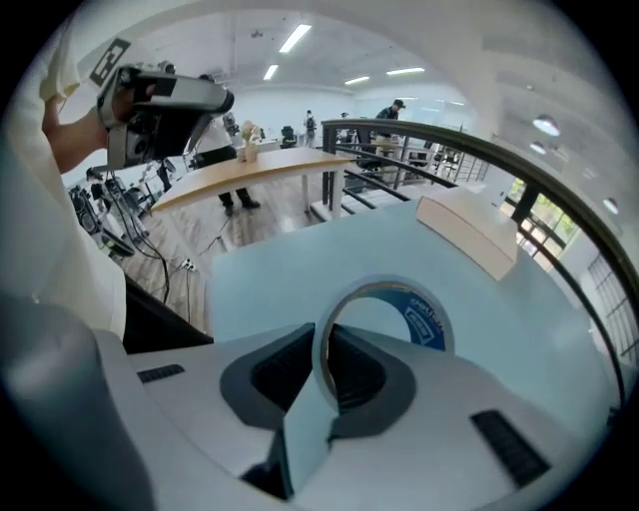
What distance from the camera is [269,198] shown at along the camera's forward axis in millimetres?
2162

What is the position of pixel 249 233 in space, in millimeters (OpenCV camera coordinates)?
(-795, -196, 1551)

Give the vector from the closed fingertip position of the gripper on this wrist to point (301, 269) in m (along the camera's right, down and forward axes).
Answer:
(-0.025, -0.024, 0.124)

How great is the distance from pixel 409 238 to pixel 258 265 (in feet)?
0.96

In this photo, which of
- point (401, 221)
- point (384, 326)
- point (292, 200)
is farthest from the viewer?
point (292, 200)

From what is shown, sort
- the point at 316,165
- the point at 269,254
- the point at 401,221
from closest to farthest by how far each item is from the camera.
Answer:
the point at 269,254
the point at 401,221
the point at 316,165

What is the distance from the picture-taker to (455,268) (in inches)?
8.59

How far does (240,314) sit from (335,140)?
1483mm

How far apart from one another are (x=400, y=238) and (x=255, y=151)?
3.770ft

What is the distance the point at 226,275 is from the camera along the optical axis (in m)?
0.22

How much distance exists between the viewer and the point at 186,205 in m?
0.62

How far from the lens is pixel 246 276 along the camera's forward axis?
0.22 meters

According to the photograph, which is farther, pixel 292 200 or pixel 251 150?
pixel 292 200

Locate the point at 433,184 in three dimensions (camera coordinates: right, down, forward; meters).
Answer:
(2.409, -1.437, 2.647)

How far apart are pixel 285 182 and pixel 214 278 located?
9.243 ft

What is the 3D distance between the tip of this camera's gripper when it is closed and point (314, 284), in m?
0.10

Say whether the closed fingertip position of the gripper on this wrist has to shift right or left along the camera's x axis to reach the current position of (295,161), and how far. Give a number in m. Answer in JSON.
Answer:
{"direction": "left", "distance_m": 0.158}

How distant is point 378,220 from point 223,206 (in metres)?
2.47

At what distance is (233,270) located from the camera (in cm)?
22.7

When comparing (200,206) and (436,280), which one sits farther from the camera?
(200,206)

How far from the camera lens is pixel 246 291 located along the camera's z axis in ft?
0.66

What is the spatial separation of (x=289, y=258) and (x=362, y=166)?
2.57 metres

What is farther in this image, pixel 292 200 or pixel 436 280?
pixel 292 200

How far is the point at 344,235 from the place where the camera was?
0.958 ft

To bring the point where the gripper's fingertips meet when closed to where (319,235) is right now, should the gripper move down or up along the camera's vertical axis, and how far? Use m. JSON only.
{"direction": "up", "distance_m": 0.084}

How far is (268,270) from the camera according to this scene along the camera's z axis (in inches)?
9.01

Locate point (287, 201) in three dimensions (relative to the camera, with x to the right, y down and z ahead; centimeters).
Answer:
(-49.8, -71.7, 207.7)
